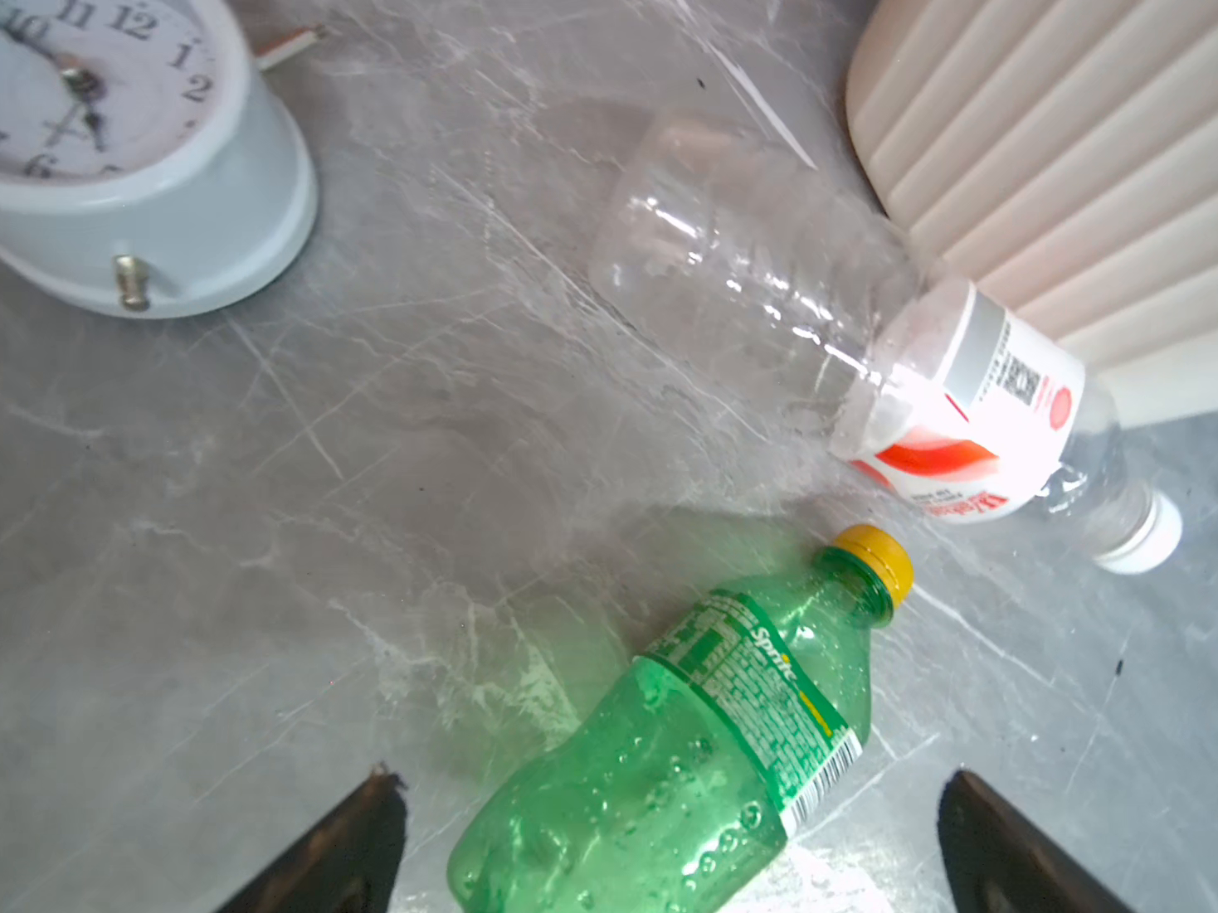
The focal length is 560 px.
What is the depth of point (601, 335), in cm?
20.8
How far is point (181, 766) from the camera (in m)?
0.159
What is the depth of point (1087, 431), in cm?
17.9
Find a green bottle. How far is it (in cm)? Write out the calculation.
Position in the image: (630, 831)
Edges: (609, 692), (792, 834)
Size in pixels = √((792 - 609)² + (834 - 692)²) = 232 px
True size ≈ 5.8 cm
Distance = focal length · true size / size in pixels = 560 · 5.8 / 232 = 14.0 cm
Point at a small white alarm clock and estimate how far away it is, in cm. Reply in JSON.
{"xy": [93, 122], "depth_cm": 14.1}
